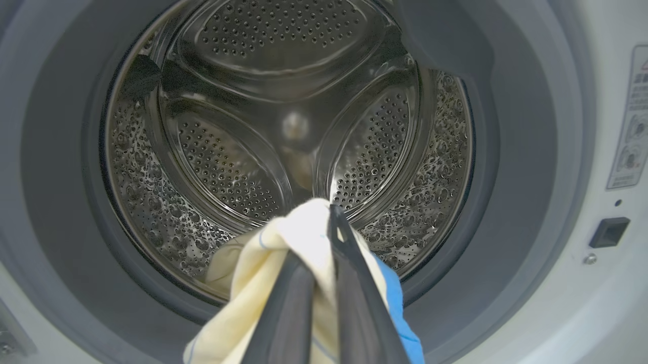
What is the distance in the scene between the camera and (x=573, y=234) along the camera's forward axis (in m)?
0.14

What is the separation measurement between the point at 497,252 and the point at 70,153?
0.28m

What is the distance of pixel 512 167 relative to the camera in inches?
5.18

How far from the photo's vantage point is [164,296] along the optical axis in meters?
0.23

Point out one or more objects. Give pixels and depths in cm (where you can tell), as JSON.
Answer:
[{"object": "clothes", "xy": [252, 283]}, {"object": "drum", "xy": [264, 101], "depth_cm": 42.7}, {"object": "washing machine", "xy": [607, 293]}]

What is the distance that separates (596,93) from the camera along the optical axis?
0.10 m

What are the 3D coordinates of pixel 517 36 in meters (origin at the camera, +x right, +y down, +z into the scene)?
(0.071, -0.052, 0.088)

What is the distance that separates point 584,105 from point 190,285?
0.34m

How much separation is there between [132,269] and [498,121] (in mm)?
294

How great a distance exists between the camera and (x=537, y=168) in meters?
0.12

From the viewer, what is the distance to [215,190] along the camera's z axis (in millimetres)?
428

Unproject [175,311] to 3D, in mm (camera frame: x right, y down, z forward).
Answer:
(-140, 129, 229)

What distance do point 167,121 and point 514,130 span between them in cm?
44.6

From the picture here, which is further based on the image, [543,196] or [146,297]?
[146,297]

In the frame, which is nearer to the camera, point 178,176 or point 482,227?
point 482,227

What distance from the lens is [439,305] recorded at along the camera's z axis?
0.19 meters

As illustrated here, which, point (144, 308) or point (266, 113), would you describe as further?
point (266, 113)

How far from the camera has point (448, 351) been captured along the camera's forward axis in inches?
6.85
